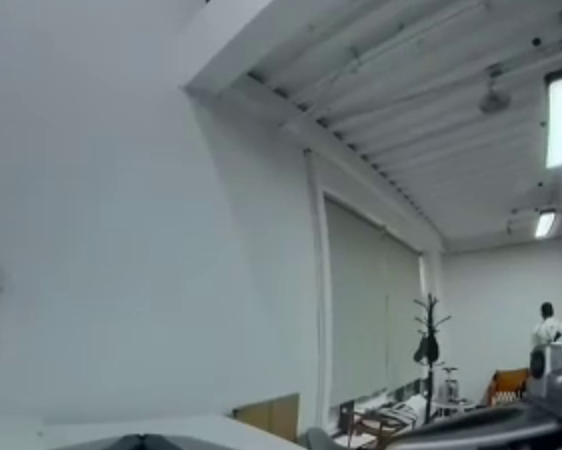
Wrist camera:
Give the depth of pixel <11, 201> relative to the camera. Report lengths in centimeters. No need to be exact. The distance from the camera to pixel <11, 201> is 76 centimeters.
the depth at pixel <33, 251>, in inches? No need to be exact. Pixel <33, 251> appears at a camera distance of 30 inches.
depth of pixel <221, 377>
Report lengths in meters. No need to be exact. Seen from the camera, pixel <221, 377> lies at a depth of 1.27 meters.
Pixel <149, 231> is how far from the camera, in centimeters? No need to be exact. In this image, the depth of pixel <149, 231> is roughly 118 centimeters.
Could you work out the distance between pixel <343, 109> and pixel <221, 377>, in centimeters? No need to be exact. As the crow flies, pixel <343, 109> to pixel <221, 377> is 219 centimeters.
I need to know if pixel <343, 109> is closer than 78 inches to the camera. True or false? false
